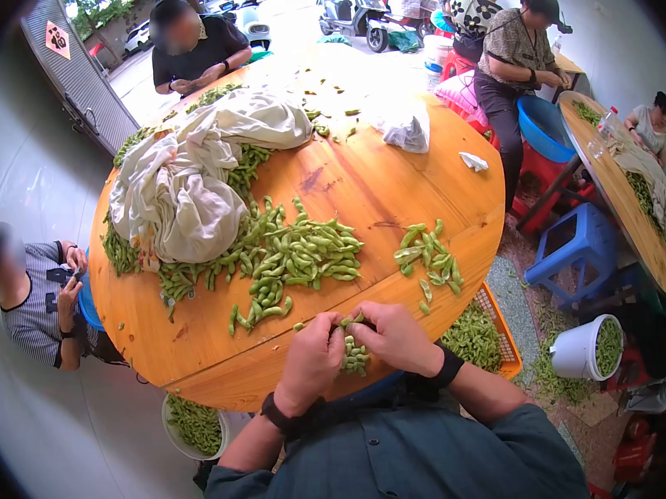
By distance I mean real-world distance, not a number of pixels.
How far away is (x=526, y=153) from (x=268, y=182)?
118.3 centimetres

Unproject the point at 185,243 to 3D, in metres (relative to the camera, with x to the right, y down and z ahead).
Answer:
(-0.257, -0.010, 0.395)

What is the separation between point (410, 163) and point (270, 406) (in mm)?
514

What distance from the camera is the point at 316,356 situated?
0.28 metres

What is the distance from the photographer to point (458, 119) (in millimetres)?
565

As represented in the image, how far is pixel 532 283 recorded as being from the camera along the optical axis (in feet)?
3.60

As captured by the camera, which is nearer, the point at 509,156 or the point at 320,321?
the point at 320,321

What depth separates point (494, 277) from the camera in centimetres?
114.2

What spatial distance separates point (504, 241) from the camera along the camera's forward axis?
122.5 centimetres

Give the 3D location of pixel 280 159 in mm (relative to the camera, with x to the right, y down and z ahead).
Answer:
(-122, -208, 555)

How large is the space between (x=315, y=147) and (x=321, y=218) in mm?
197

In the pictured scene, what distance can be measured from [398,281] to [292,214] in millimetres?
234

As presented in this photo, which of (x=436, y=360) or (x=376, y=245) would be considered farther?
(x=376, y=245)

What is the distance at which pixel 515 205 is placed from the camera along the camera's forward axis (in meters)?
1.20

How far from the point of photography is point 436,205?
458mm

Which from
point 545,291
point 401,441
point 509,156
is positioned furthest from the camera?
point 545,291

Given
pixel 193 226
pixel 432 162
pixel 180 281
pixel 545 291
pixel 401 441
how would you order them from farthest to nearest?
1. pixel 545 291
2. pixel 432 162
3. pixel 180 281
4. pixel 193 226
5. pixel 401 441

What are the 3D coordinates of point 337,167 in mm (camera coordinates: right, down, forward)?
(10, -174, 523)

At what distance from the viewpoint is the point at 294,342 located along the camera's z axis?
304 mm

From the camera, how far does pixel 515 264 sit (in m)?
1.16

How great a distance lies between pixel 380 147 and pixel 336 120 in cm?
14.7

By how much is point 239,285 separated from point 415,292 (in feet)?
1.00
